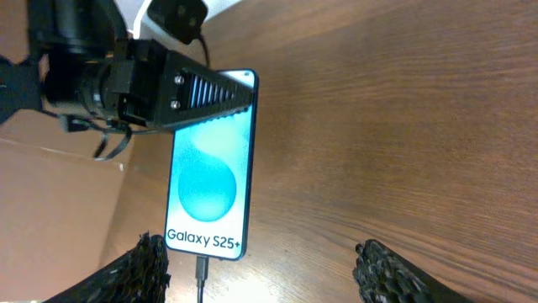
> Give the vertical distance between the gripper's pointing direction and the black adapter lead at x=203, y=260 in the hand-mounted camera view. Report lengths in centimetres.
down 11.5
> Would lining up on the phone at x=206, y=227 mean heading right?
no
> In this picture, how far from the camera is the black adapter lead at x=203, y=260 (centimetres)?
23.8
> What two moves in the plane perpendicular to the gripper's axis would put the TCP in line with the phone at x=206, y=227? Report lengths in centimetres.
left 5.1, down 8.2
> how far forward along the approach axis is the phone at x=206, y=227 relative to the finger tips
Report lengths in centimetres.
10.8
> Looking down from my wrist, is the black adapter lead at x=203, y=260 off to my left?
yes
